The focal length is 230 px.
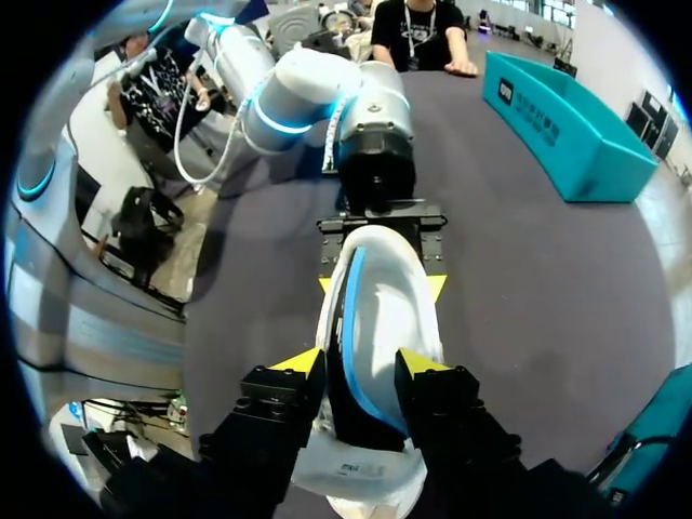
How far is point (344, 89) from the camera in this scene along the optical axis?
0.736ft

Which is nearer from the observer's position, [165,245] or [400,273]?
[400,273]

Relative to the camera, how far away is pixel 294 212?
33.0 centimetres

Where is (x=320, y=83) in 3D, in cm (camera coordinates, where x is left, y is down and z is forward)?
(4.8, -21.8, 20.5)

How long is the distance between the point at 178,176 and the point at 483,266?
272.0 centimetres

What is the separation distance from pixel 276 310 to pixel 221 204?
28.0 cm

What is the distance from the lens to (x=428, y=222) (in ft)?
0.696

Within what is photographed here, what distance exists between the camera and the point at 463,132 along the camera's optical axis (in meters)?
0.347

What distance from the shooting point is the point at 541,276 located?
0.219 m

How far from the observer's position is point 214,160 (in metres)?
1.191

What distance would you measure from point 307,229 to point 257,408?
0.883 feet

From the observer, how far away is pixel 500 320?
0.213 metres

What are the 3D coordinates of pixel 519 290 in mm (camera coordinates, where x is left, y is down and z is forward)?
(-186, 29, 220)

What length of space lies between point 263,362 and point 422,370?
0.736ft

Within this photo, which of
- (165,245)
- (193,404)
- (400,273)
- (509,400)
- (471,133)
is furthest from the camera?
(165,245)

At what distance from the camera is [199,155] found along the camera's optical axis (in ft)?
3.356

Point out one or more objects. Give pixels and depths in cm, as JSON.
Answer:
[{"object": "shoe", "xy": [384, 280], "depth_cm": 15.0}]

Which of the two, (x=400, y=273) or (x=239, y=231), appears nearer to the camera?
(x=400, y=273)
